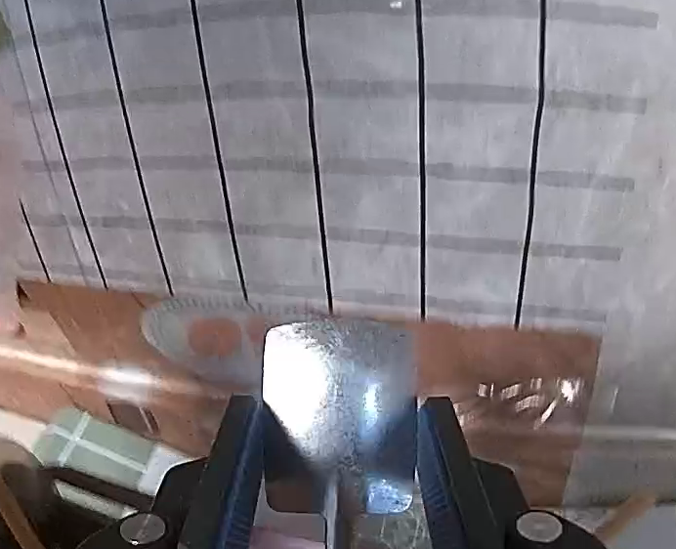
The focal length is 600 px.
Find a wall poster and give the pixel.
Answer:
[344,36]

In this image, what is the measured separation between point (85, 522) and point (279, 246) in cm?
13.9

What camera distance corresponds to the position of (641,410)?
25.8 cm

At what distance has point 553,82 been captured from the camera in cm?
18.6

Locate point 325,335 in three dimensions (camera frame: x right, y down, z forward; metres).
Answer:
(-0.003, 0.013, 0.126)

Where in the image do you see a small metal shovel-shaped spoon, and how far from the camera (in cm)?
(334,398), 12.1 cm

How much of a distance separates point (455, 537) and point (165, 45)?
0.658ft

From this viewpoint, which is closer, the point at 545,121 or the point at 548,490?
the point at 545,121

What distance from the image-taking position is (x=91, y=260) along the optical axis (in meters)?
0.290

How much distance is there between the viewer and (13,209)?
28.5 centimetres

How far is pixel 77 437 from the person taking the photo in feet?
1.100

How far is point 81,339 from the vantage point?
1.082ft

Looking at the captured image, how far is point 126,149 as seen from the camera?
0.246 m

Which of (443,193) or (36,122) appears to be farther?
(36,122)

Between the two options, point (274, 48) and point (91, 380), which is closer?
point (274, 48)

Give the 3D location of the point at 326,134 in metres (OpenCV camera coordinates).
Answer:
(-0.004, -0.052, 0.219)

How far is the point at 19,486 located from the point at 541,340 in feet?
0.727

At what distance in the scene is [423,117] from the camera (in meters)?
0.206

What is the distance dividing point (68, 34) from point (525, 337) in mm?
233
